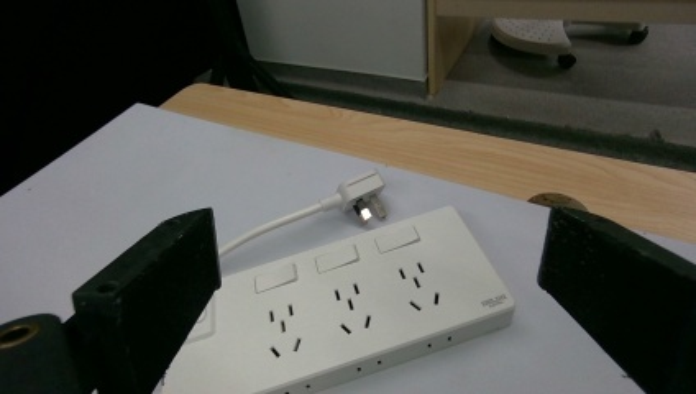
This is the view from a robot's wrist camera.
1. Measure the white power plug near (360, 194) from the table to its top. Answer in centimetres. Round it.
4
